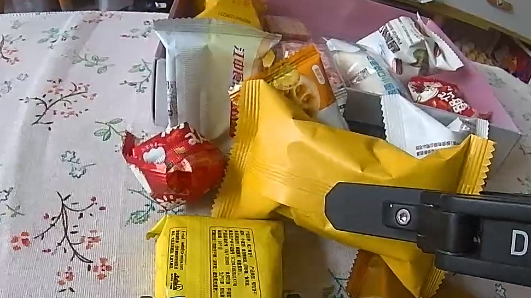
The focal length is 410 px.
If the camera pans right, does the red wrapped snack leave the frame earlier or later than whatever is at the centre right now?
Earlier.
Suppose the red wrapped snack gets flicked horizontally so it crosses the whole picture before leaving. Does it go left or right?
Right.
